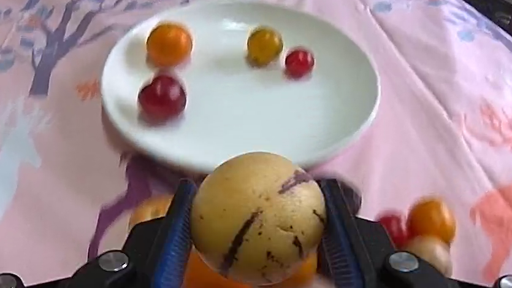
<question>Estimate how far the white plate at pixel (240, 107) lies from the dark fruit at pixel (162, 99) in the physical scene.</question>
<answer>~76 mm.</answer>
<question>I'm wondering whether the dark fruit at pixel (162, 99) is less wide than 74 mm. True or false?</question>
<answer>True.</answer>
